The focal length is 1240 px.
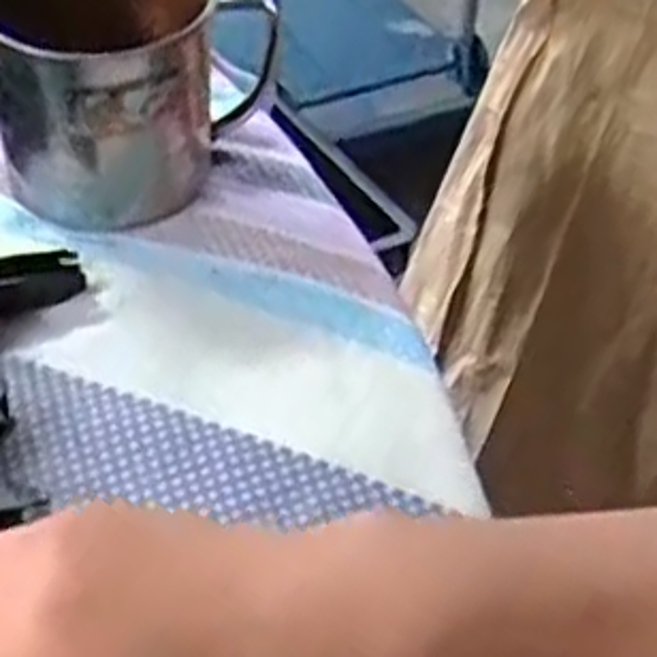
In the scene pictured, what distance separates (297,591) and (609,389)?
913mm

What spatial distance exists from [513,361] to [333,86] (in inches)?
37.58

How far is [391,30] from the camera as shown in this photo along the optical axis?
1.907 meters

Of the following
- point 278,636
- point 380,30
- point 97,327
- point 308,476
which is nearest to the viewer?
point 278,636

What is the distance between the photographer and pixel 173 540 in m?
0.294

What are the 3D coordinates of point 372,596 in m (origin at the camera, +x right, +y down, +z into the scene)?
(0.010, 0.063, 0.295)

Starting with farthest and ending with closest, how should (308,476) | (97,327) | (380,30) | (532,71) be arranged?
1. (380,30)
2. (532,71)
3. (97,327)
4. (308,476)

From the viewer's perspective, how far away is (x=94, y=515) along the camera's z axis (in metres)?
0.291

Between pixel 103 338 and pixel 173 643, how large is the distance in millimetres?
199

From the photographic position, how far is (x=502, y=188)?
108.1 centimetres

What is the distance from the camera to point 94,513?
0.955 feet

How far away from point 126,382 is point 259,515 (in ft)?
0.255

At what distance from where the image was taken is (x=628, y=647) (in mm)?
328

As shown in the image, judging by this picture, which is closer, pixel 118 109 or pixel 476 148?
pixel 118 109

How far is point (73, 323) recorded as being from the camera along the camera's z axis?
1.512ft

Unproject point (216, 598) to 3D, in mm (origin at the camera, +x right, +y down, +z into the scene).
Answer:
(-26, 62, 284)

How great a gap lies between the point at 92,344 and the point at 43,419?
3.9 centimetres

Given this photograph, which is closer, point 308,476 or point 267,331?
point 308,476

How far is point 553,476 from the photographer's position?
4.035ft

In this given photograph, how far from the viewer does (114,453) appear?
416 millimetres

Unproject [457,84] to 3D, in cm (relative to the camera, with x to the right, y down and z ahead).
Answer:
(20.1, -38.1, 192.8)

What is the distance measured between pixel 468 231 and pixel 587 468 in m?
0.275

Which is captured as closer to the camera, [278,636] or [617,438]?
[278,636]
